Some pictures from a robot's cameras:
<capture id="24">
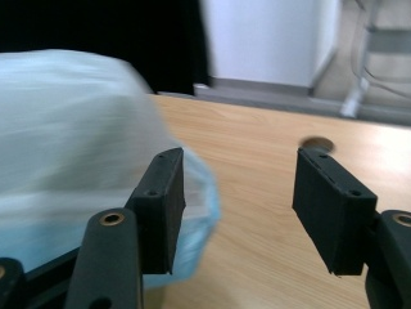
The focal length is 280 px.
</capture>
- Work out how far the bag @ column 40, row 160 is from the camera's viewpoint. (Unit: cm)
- 13.3 centimeters
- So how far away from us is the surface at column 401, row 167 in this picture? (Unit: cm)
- 34.6 centimeters
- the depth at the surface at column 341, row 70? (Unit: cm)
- 199.2 centimeters
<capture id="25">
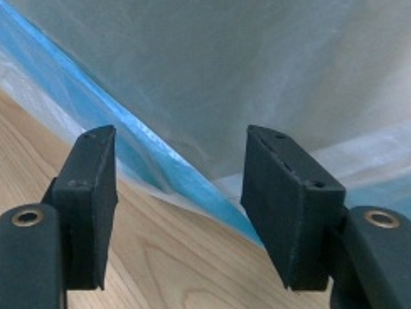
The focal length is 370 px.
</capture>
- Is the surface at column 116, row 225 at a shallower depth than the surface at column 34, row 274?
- nope
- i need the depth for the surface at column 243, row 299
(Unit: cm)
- 14.9 centimeters
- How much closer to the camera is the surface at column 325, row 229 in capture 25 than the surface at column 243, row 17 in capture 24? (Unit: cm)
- 159.7 centimeters
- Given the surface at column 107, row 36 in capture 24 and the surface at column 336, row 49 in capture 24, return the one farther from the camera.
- the surface at column 336, row 49 in capture 24
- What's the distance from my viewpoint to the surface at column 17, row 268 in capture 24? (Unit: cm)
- 5.7 centimeters
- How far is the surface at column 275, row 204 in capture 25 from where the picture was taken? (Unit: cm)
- 9.0 centimeters
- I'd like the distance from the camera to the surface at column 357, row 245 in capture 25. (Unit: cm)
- 7.1 centimeters
